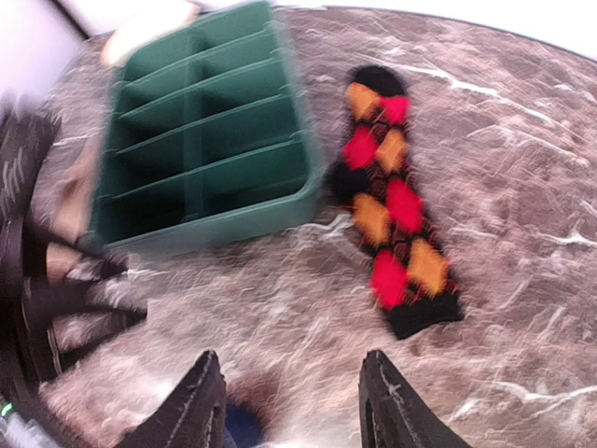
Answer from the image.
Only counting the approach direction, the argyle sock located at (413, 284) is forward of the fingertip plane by 0.159 m.
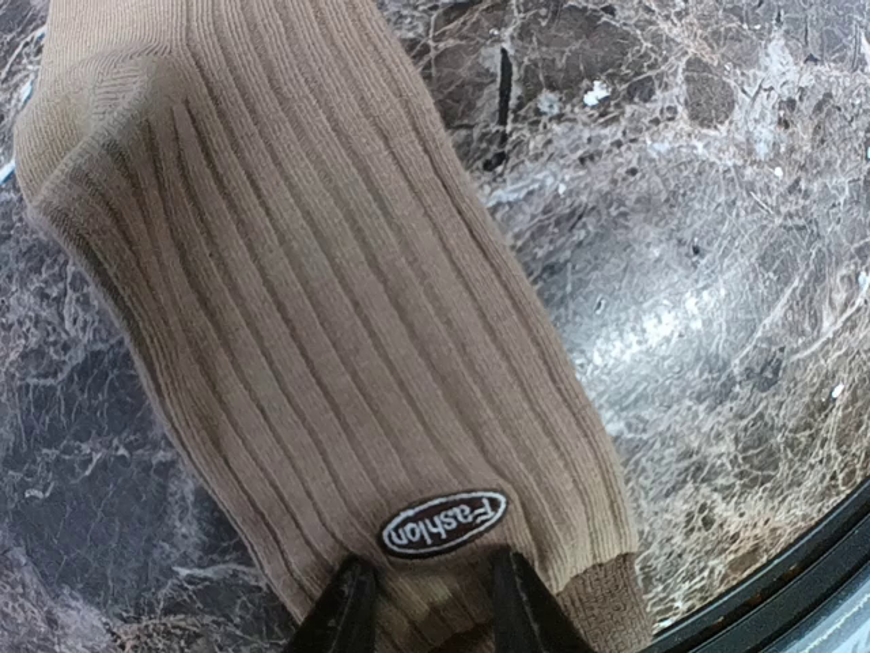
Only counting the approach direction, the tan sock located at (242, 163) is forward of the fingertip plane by 0.022 m.
